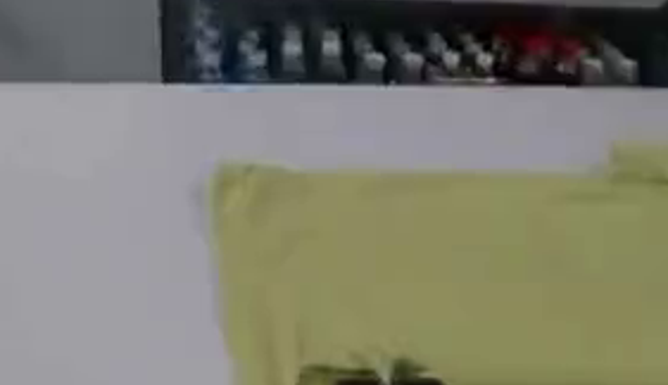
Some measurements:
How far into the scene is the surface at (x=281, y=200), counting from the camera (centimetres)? 47.6
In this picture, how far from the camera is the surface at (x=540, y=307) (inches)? 15.6
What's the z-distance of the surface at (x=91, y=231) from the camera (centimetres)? 43.4
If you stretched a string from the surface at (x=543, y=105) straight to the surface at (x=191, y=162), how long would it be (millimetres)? 304
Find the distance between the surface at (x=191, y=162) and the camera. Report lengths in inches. 20.4
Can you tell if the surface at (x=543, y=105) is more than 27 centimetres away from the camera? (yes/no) Yes
